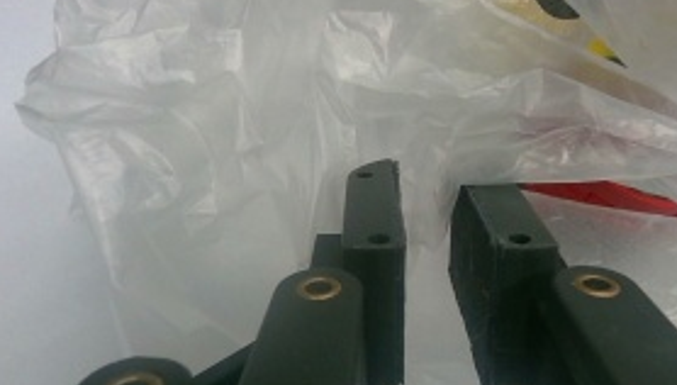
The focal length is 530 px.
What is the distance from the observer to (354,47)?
0.168 metres

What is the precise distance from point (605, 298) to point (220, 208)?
0.389 feet

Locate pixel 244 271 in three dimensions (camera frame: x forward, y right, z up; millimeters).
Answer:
(155, -27, -23)

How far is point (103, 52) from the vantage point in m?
0.172

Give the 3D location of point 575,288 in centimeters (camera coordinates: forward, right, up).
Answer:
(7.1, 3.4, -1.4)

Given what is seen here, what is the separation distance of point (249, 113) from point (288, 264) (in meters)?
0.049

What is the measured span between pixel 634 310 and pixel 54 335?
0.154 m

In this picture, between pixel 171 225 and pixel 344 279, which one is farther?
pixel 171 225

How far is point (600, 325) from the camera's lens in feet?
0.206

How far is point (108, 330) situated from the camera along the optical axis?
0.528 feet

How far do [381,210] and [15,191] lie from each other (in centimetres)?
14.3

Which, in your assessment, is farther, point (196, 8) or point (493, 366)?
point (196, 8)

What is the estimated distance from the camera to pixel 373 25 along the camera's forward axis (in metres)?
0.171

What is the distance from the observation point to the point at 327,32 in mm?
173

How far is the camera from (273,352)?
64 mm

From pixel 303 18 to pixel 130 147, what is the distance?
2.65 inches

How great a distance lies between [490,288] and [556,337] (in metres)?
0.015

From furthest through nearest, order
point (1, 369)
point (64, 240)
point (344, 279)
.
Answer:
1. point (64, 240)
2. point (1, 369)
3. point (344, 279)

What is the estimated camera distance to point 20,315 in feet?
0.523

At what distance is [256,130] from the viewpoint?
0.548ft

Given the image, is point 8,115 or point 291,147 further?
point 8,115

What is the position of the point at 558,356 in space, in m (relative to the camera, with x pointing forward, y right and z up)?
(0.066, 0.029, -0.022)

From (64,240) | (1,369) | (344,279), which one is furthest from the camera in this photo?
(64,240)
